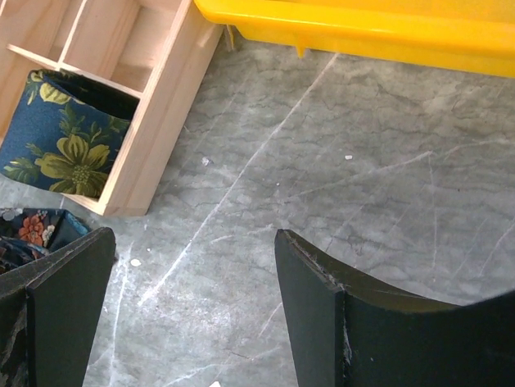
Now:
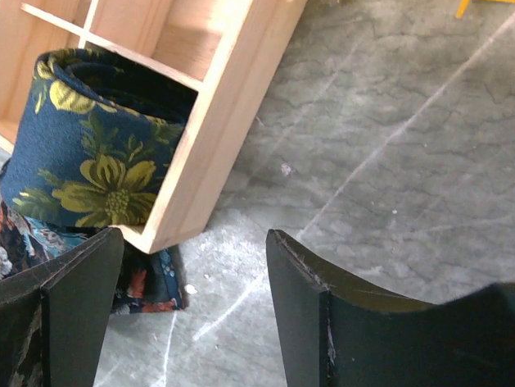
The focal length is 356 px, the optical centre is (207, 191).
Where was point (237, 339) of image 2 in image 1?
[173, 297]
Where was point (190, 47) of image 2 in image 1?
[136, 79]
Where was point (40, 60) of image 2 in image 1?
[33, 72]
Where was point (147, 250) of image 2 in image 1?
[101, 213]
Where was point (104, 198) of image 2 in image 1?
[72, 169]
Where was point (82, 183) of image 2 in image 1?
[57, 154]
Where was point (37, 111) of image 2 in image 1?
[29, 103]
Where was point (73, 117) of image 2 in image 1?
[55, 107]
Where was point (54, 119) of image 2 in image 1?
[41, 108]
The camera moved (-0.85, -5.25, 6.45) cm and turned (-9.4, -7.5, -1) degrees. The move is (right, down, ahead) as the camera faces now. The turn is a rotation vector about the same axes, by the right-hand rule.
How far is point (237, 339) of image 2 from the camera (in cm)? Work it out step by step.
Same point in image 1: (173, 297)
Lens distortion: small
Without the rotation = (173, 297) rotated by (9.4, 7.5, 1) degrees = (219, 235)
Disparity in y = 235 - 339 = -104 px
Pixels from centre = 235 - 191 = 44 px
Depth = (focal length * move down - pixels from centre * move ahead) / disparity = (356 * (-5.25) - 44 * 6.45) / (-104) = (-1869 - 283.8) / (-104) = -2152.8 / (-104) = 20.7 cm
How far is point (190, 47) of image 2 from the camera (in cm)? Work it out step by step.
Same point in image 1: (136, 79)
Lens distortion: small
Without the rotation = (136, 79) rotated by (9.4, 7.5, 1) degrees = (183, 12)
Disparity in y = 12 - 47 = -35 px
Pixels from centre = 12 - 191 = -179 px
Depth = (focal length * move down - pixels from centre * move ahead) / disparity = (356 * (-5.25) - (-179) * 6.45) / (-35) = (-1869 - (-1154.55)) / (-35) = -714.45 / (-35) = 20.4 cm
